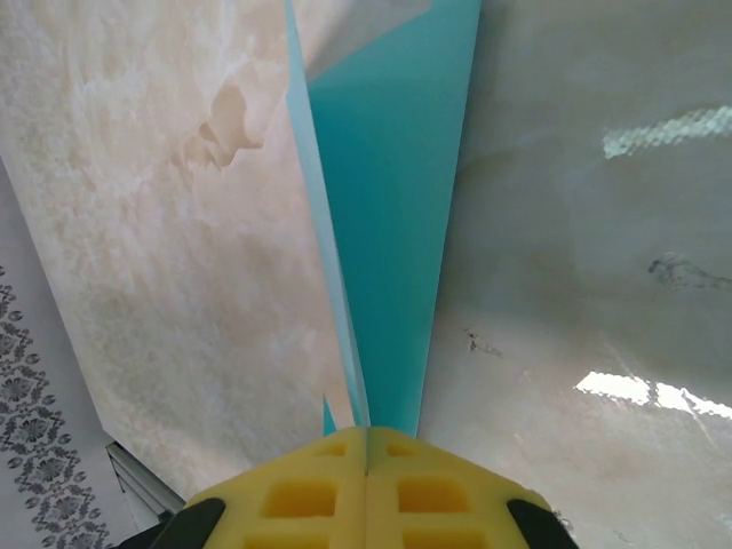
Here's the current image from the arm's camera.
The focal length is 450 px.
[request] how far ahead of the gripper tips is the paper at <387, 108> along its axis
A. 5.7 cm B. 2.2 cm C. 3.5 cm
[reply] A
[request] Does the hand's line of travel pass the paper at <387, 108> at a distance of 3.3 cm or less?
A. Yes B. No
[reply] B
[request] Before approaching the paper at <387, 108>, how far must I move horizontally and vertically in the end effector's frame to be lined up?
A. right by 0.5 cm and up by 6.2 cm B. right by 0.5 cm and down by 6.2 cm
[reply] A
